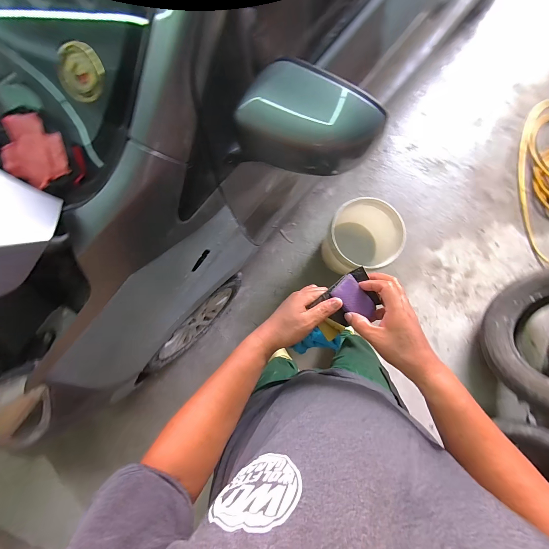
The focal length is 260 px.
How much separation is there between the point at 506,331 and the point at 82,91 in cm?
171.0

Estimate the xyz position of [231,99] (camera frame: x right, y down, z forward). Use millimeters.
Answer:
(-76, -305, 457)

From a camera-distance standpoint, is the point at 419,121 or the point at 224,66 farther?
the point at 419,121

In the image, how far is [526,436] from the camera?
106.3 centimetres

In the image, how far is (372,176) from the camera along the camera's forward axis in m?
1.536

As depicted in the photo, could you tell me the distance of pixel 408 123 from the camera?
1.574 m

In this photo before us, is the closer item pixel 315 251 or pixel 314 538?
pixel 314 538

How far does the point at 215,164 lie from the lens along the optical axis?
1.737ft

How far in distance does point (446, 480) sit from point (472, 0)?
6.714 ft

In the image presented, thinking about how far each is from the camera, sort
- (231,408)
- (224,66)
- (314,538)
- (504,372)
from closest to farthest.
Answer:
(314,538)
(231,408)
(224,66)
(504,372)

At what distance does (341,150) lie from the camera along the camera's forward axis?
0.483 metres

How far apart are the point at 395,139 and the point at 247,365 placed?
167.0 centimetres

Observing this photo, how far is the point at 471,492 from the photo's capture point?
0.747 ft

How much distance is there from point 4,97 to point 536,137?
2.350 m

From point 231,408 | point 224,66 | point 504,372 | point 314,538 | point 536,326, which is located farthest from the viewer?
point 536,326

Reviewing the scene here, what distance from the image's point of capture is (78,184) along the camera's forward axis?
0.490 meters

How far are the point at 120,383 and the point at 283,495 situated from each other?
0.767 metres

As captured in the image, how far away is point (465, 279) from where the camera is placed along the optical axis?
146.6 cm

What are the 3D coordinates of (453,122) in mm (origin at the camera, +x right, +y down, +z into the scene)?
(1090, -929, 1599)

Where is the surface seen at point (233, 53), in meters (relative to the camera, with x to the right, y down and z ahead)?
(-0.065, -0.351, 0.416)

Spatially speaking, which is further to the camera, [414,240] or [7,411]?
[414,240]

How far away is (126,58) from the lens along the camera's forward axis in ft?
1.316

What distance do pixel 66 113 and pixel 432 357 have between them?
2.278 ft
